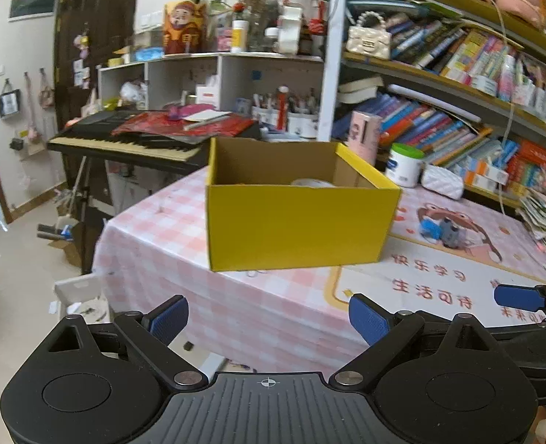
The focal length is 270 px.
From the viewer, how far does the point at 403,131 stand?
30.09 inches

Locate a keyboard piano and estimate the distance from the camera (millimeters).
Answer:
[129,143], 769 millimeters

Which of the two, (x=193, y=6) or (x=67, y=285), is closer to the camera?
(x=193, y=6)

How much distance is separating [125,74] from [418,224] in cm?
151.9

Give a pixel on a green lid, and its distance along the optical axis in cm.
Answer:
[408, 150], 65.7 cm

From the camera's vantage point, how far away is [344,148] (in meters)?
0.48

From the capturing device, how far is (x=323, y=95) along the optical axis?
2.408ft

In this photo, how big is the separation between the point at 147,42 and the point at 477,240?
1435 millimetres

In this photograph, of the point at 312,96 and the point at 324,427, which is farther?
the point at 312,96

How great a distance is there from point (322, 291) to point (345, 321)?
0.05 m

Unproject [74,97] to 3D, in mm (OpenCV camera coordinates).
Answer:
(-1581, -1012, 1600)

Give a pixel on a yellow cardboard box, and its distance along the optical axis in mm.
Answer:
(298,228), 324 mm

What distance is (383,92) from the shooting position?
75.3 centimetres

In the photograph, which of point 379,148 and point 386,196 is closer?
point 386,196

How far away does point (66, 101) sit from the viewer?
1.66 meters

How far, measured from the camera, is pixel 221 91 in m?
0.93

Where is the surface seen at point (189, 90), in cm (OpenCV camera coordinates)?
(-40.8, -65.3, 120.3)

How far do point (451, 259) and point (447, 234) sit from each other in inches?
2.01

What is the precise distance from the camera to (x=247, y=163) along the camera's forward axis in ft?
1.61

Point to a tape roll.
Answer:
(311, 183)

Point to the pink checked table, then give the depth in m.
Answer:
[166,242], 0.381 m

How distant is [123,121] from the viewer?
0.92 meters

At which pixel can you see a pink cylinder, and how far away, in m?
[365, 141], 0.675 m
